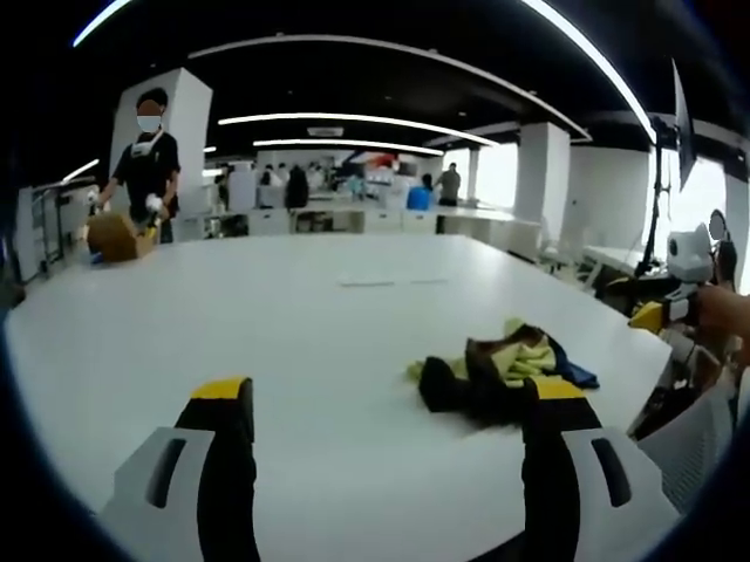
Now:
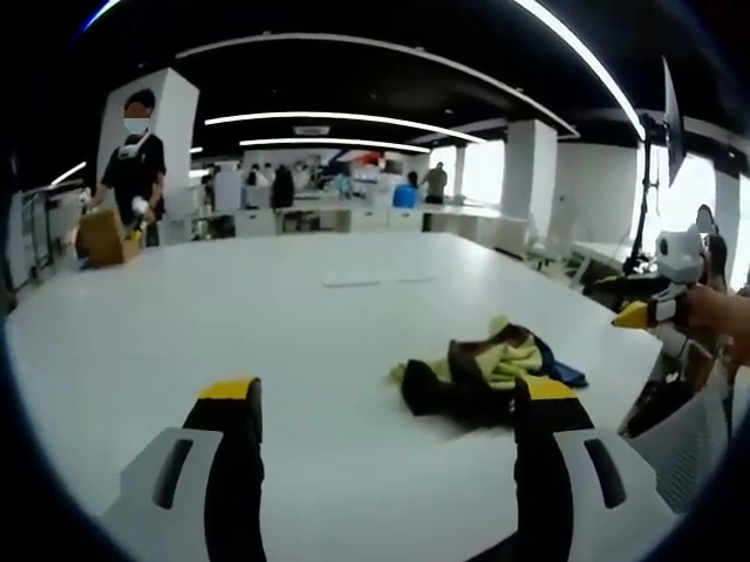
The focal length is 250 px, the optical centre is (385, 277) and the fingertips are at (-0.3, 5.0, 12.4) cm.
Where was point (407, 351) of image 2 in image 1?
[422, 350]
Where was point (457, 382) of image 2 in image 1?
[474, 380]
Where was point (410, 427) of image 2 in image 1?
[425, 424]
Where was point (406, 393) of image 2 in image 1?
[423, 390]
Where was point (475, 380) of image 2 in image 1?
[491, 378]
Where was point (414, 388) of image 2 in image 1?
[432, 385]
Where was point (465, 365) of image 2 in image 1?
[482, 364]
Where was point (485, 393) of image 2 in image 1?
[501, 391]
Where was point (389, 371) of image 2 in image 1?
[406, 369]
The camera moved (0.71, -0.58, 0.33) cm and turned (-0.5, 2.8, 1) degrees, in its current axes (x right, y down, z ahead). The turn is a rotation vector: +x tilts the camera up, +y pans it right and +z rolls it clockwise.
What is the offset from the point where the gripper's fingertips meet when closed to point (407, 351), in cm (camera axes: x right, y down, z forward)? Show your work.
In image 1: (422, 350)
Lens distortion: small
Without the rotation = (422, 350) rotated by (0.5, -2.8, -1) degrees = (411, 347)
Shift in x = 411 - 407 = 4 px, too small to triangulate
Estimated depth ≈ 36.9 cm
Right of the camera ≈ 3.3 cm
Down from the camera ≈ 11.4 cm
From the fingertips = (right, down, depth) - fingertips = (3.3, 11.4, 36.9) - (-0.3, 5.0, 12.4) = (3.6, 6.4, 24.5) cm
Between the fingers? no
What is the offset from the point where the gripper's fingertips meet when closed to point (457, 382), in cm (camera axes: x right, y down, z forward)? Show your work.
In image 1: (474, 380)
Lens distortion: too large to triangulate
Estimated depth ≈ 25.8 cm
Right of the camera ≈ 8.2 cm
Down from the camera ≈ 12.0 cm
From the fingertips = (right, down, depth) - fingertips = (8.2, 12.0, 25.8) - (-0.3, 5.0, 12.4) = (8.5, 7.0, 13.4) cm
Between the fingers? no
